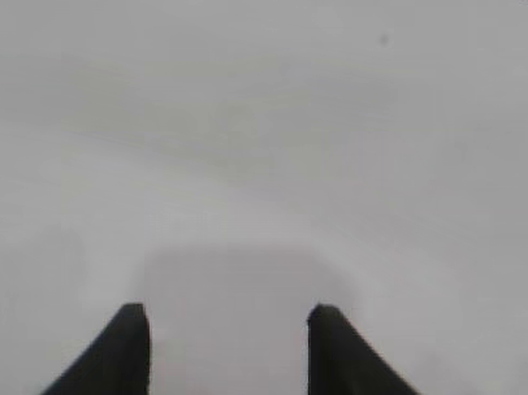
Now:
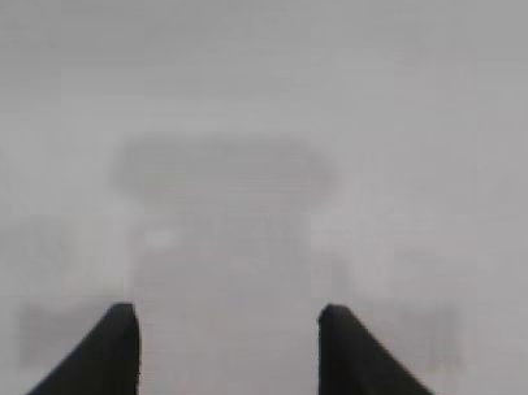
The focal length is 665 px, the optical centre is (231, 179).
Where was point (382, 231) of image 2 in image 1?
out of view
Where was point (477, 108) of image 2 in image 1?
out of view
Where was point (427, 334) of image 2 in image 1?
out of view
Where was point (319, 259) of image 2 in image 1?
out of view
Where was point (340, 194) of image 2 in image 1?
out of view
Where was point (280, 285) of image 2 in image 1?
out of view
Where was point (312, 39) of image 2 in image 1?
out of view
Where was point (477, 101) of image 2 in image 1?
out of view
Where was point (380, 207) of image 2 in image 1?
out of view
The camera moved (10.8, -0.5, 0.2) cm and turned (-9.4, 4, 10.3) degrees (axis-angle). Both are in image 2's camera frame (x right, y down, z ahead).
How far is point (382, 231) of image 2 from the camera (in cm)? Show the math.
Match in image 1: out of view, so can't triangulate
Estimated depth ≈ 24.3 cm
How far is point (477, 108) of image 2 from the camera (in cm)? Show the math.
Match in image 1: out of view, so can't triangulate
Estimated depth ≈ 24.7 cm
